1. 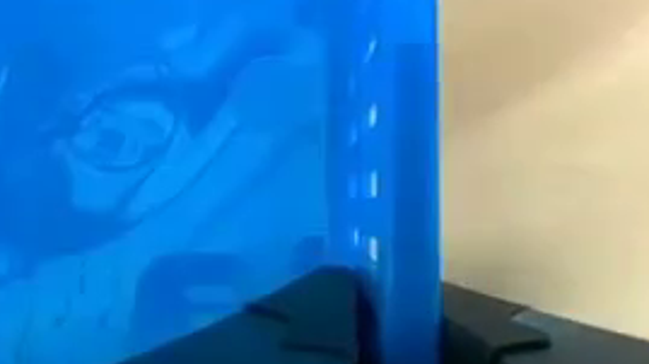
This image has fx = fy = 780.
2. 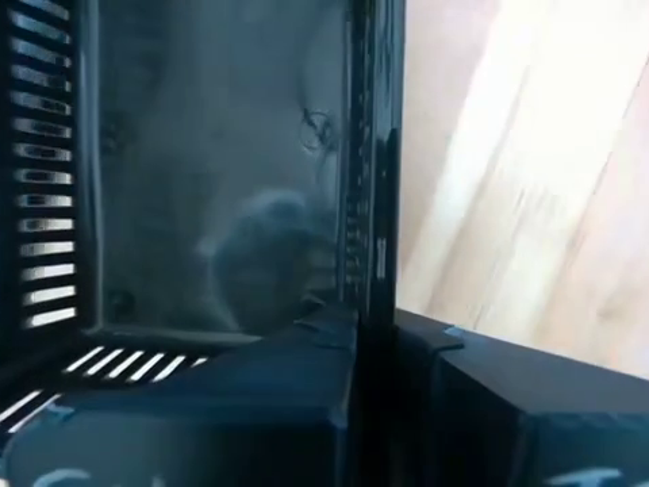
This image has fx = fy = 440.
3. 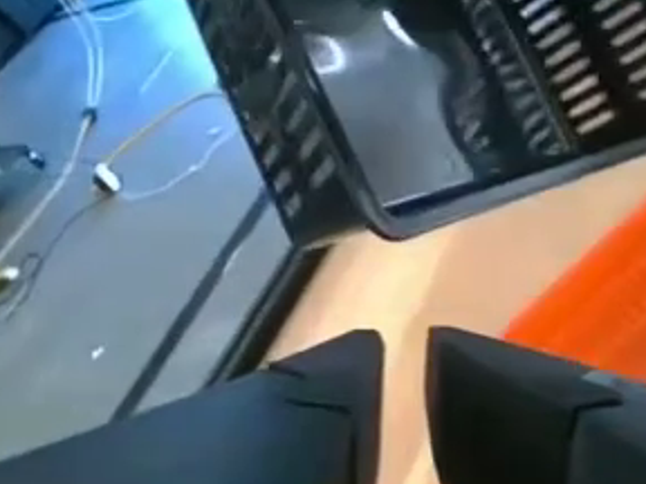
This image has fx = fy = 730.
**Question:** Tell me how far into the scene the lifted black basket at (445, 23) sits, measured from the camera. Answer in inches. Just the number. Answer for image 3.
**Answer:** 10.1

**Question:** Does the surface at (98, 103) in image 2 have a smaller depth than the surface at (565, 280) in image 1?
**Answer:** yep

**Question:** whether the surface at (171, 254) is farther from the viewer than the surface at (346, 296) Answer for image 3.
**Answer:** yep

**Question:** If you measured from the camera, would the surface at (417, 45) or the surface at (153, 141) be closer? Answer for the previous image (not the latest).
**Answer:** surface at (417, 45)

